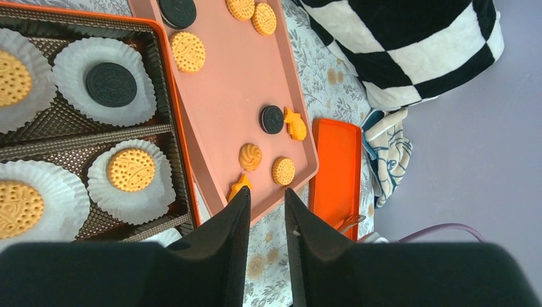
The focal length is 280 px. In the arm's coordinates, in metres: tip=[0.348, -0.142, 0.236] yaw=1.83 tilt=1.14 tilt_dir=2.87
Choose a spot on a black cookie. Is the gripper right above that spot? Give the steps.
Black cookie: pixel (110, 82)
Spot straight below the gripper: (123, 176)
Gap right in the picture ≈ -0.016 m
Gap up in the picture ≈ 0.096 m
Picture right, in the arm's axes = (cos(yaw), sin(yaw)) = (cos(1.83), sin(1.83)) = (-0.256, 0.967)
Picture up, in the arm's axes = (-sin(yaw), cos(yaw)) = (-0.967, -0.256)
Move = gap right · picture right + gap up · picture up = -0.016 · (-0.256, 0.967) + 0.096 · (-0.967, -0.256) = (-0.089, -0.040) m
Target = tip + move = (0.348, -0.142) + (-0.089, -0.040) = (0.259, -0.182) m
Length of the move = √((-0.089)² + (-0.040)²) = 0.098 m
Lined up (within 0.02 m)? 0.098 ≥ 0.02, so no
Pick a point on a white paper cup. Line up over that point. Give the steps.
White paper cup: pixel (91, 51)
Spot straight below the gripper: (123, 176)
Gap right in the picture ≈ -0.032 m
Gap up in the picture ≈ 0.124 m
Picture right, in the arm's axes = (cos(yaw), sin(yaw)) = (cos(1.83), sin(1.83)) = (-0.256, 0.967)
Picture up, in the arm's axes = (-sin(yaw), cos(yaw)) = (-0.967, -0.256)
Move = gap right · picture right + gap up · picture up = -0.032 · (-0.256, 0.967) + 0.124 · (-0.967, -0.256) = (-0.112, -0.063) m
Target = tip + move = (0.348, -0.142) + (-0.112, -0.063) = (0.236, -0.205) m
Length of the move = √((-0.112)² + (-0.063)²) = 0.129 m
Lined up to begin with (within 0.02 m)? 0.129 ≥ 0.02, so no
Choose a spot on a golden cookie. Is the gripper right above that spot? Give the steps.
Golden cookie: pixel (21, 201)
Spot straight below the gripper: (123, 176)
Gap right in the picture ≈ -0.081 m
Gap up in the picture ≈ -0.019 m
Picture right, in the arm's axes = (cos(yaw), sin(yaw)) = (cos(1.83), sin(1.83)) = (-0.256, 0.967)
Picture up, in the arm's axes = (-sin(yaw), cos(yaw)) = (-0.967, -0.256)
Move = gap right · picture right + gap up · picture up = -0.081 · (-0.256, 0.967) + (-0.019) · (-0.967, -0.256) = (0.039, -0.073) m
Target = tip + move = (0.348, -0.142) + (0.039, -0.073) = (0.387, -0.215) m
Length of the move = √(0.039² + (-0.073)²) = 0.083 m
Lined up (within 0.02 m)? 0.083 ≥ 0.02, so no
